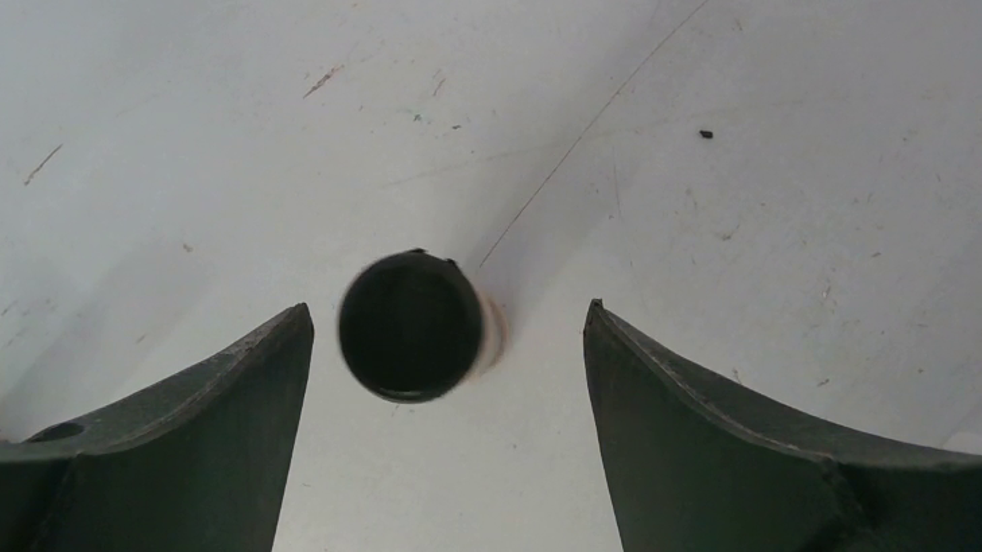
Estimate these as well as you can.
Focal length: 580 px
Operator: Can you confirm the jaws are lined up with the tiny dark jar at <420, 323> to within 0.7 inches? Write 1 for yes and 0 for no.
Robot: 1
